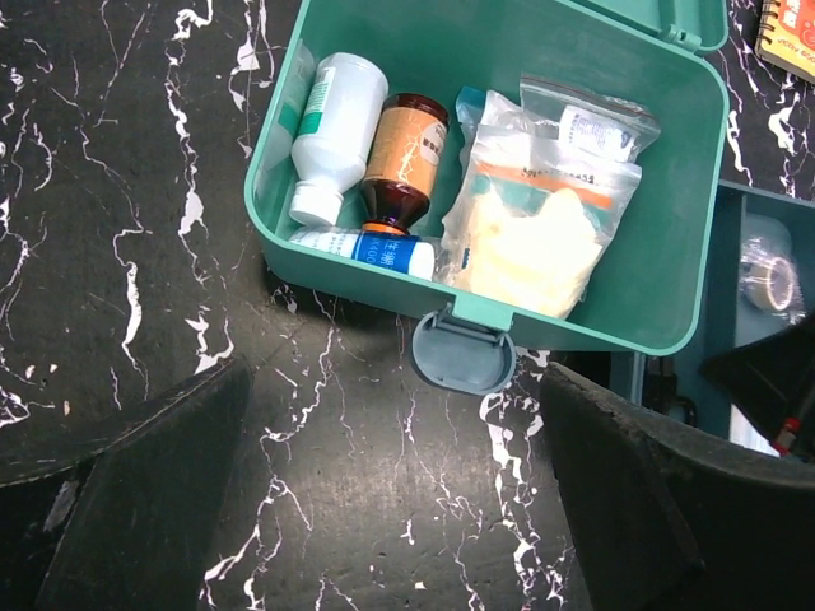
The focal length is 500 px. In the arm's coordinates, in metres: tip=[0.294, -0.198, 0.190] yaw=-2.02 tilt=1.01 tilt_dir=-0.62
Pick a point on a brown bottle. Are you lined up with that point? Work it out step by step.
Brown bottle: pixel (403, 159)
Spot straight below the gripper: (327, 370)
Gap right in the image: about 0.037 m
Gap up in the image: about 0.123 m
Image right, in the arm's axes = (cos(yaw), sin(yaw)) = (cos(-2.02), sin(-2.02)) = (-0.434, -0.901)
Image up, in the arm's axes = (-sin(yaw), cos(yaw)) = (0.901, -0.434)
Move = gap right * image right + gap up * image up = 0.037 * (-0.434, -0.901) + 0.123 * (0.901, -0.434) = (0.095, -0.087) m
New position = tip + move = (0.294, -0.198) + (0.095, -0.087) = (0.389, -0.285) m
Distance to move = sqrt(0.095^2 + (-0.087)^2) = 0.129 m
Lined up (within 0.02 m)? 0.129 >= 0.02, so no
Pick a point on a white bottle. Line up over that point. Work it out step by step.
White bottle: pixel (334, 134)
Spot straight below the gripper: (327, 370)
Gap right in the image: about -0.004 m
Gap up in the image: about 0.135 m
Image right, in the arm's axes = (cos(yaw), sin(yaw)) = (cos(-2.02), sin(-2.02)) = (-0.434, -0.901)
Image up, in the arm's axes = (-sin(yaw), cos(yaw)) = (0.901, -0.434)
Move = gap right * image right + gap up * image up = -0.004 * (-0.434, -0.901) + 0.135 * (0.901, -0.434) = (0.123, -0.055) m
New position = tip + move = (0.294, -0.198) + (0.123, -0.055) = (0.417, -0.253) m
Distance to move = sqrt(0.123^2 + (-0.055)^2) = 0.135 m
Lined up before the move (within 0.02 m)? 0.135 >= 0.02, so no
